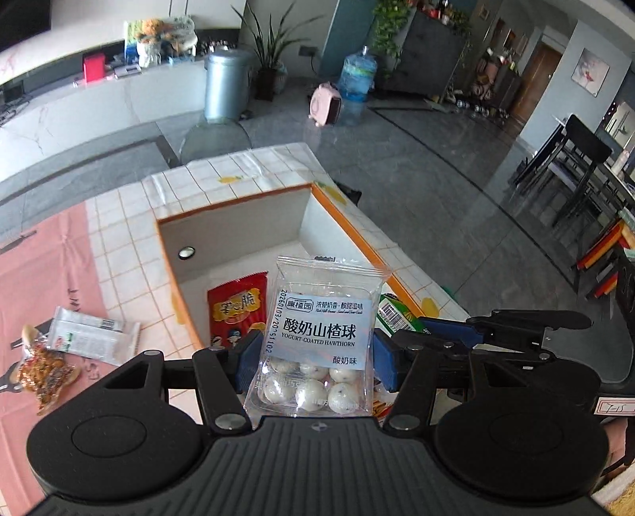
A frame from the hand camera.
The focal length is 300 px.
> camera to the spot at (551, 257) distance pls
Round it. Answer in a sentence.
The depth of the spot at (551, 257) is 1.6 meters.
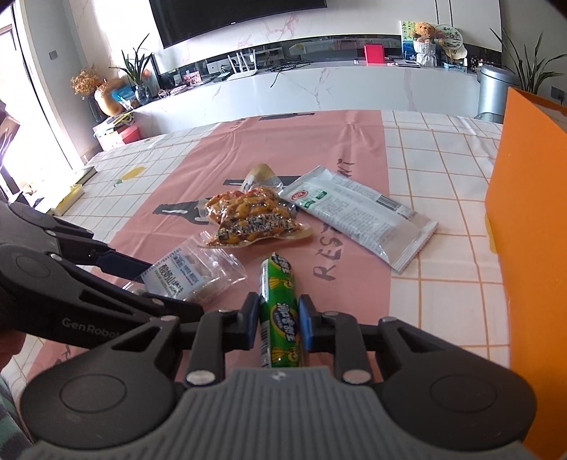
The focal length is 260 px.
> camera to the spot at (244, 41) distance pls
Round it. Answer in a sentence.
The depth of the spot at (244, 41) is 1.5 meters.
